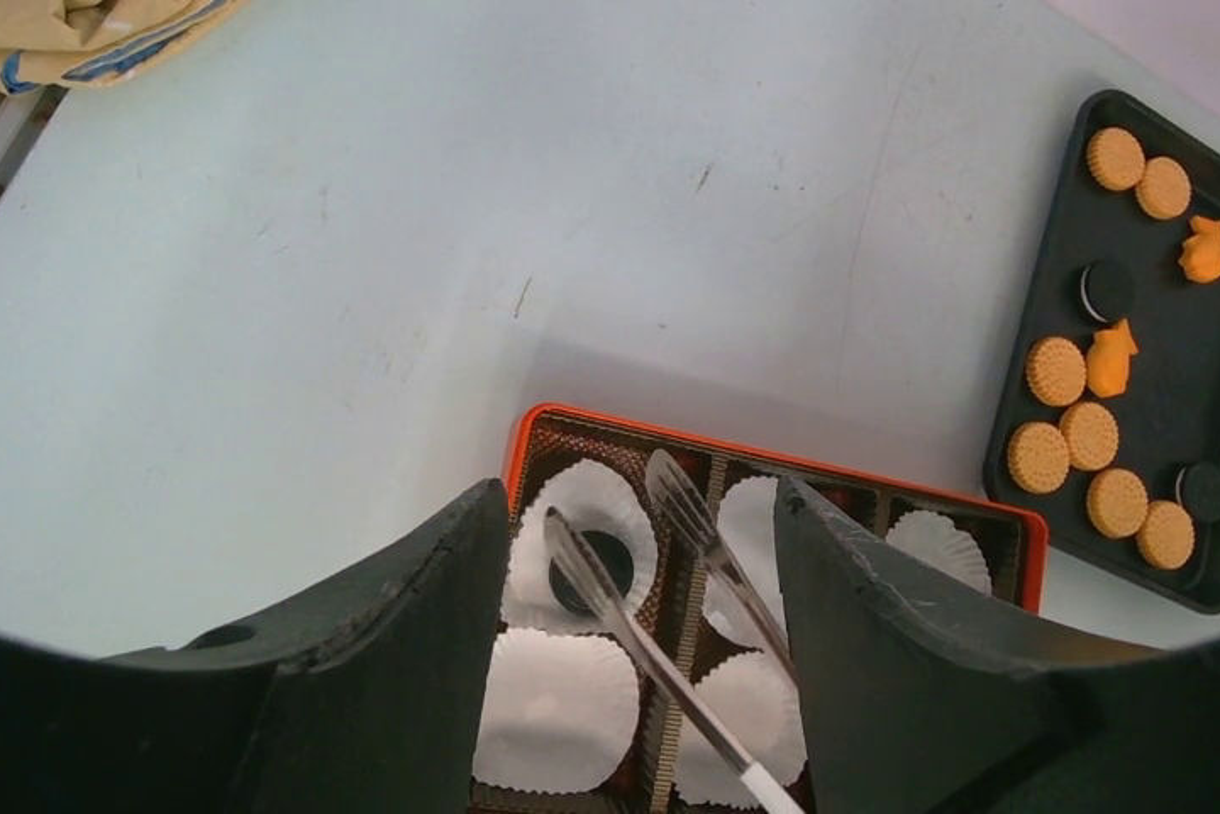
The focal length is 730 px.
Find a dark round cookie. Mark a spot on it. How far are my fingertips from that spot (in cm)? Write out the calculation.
Where the fingertips would meet: at (639, 497), depth ≈ 14.9 cm
Dark round cookie: at (1200, 487), depth ≈ 53.5 cm
Ahead = object depth − fingertip depth = 53.5 − 14.9 = 38.6 cm
Right of the fingertips ≈ 41.1 cm
Down from the fingertips ≈ 4.0 cm
Distance = √(ahead² + right² + down²) = √(38.6² + 41.1² + 4.0²) = 56.5 cm
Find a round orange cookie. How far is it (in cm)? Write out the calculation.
Pixel: (1115, 490)
Edges: (1117, 468), (1117, 538)
Size in the image = 538 − 468 = 70 px
Physical size ≈ 4.9 cm
Distance = focal length × physical size / size in the image = 730 × 4.9 / 70 = 51.1 cm
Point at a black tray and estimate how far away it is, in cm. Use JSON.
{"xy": [1200, 406], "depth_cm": 55.9}
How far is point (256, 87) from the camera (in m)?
0.385
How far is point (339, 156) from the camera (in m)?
0.393
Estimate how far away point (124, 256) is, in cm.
35.9
